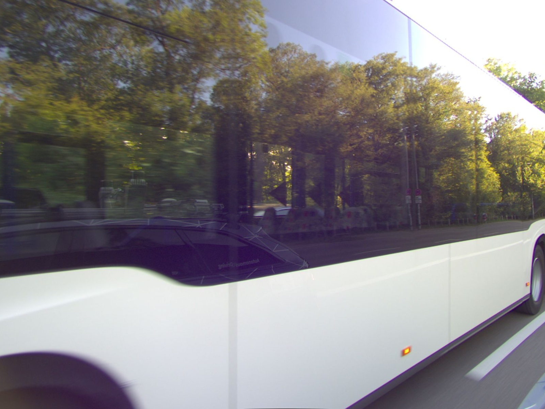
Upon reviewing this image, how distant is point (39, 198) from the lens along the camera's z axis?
294cm

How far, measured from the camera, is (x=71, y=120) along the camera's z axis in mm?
2730

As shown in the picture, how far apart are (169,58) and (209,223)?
303 cm

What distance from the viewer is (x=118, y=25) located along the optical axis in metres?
1.17

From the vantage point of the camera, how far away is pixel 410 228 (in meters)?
5.85

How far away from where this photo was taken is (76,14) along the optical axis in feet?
3.48

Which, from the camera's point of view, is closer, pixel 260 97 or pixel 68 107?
pixel 260 97

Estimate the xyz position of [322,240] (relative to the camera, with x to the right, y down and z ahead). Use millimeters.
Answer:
(706, 482, 4719)

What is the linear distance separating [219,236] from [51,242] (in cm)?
193

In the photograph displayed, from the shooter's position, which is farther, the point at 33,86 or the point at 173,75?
the point at 33,86

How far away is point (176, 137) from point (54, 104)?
240 cm

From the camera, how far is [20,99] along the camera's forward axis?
2939mm

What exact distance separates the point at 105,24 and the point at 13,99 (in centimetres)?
242

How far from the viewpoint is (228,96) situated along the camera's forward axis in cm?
146

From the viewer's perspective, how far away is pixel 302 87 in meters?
1.62

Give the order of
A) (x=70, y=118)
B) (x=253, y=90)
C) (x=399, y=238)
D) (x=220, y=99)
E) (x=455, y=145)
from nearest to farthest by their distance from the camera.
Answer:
1. (x=220, y=99)
2. (x=253, y=90)
3. (x=70, y=118)
4. (x=399, y=238)
5. (x=455, y=145)

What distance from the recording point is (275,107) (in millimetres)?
1545

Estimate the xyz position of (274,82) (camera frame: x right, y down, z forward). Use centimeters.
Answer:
(1, -54, 155)

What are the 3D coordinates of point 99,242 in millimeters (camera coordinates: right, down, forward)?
(-1262, 265, 2539)

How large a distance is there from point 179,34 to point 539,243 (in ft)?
19.7

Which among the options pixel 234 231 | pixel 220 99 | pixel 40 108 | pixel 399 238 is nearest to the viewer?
pixel 220 99

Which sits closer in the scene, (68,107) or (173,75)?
(173,75)

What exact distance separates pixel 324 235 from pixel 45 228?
3269 mm
